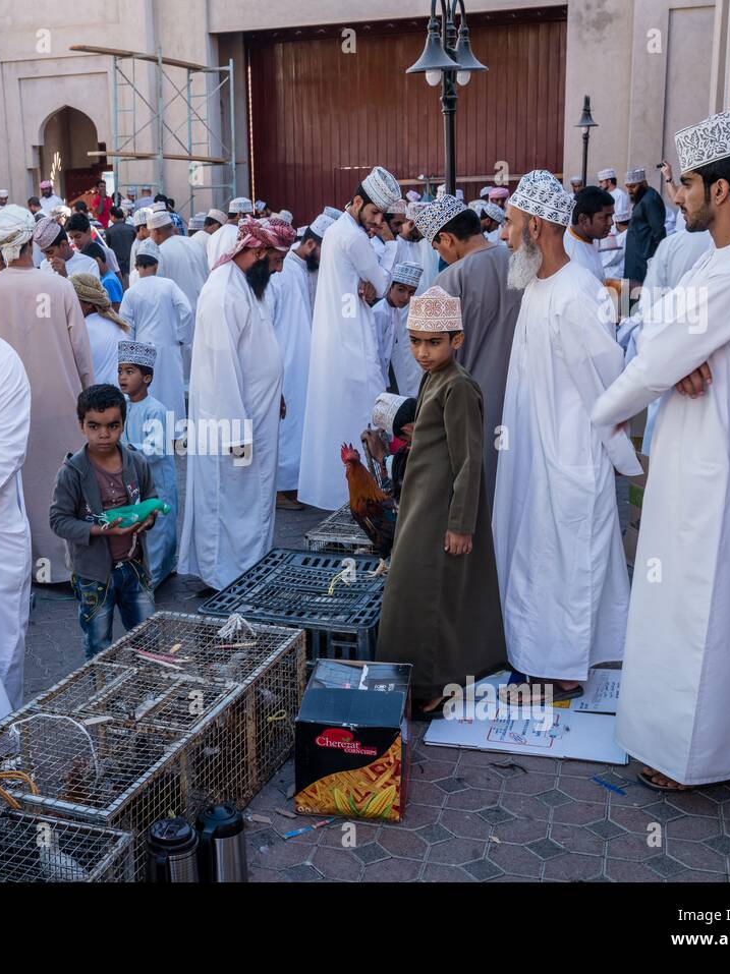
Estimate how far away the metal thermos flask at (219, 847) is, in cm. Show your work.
Edges: (219, 803), (224, 882)
Real span ≈ 22.0 cm
Span in pixels = sqrt((224 - 219)^2 + (882 - 803)^2) = 79 px
Focal length ≈ 1150 px
Depth = focal length * real span / span in pixels = 1150 * 22.0 / 79 = 320.3 cm
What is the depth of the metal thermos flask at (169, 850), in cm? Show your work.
Edges: (172, 817), (172, 883)
Real span ≈ 17.5 cm
Span in pixels = 883 - 817 = 66 px
Depth = focal length * real span / span in pixels = 1150 * 17.5 / 66 = 304.9 cm
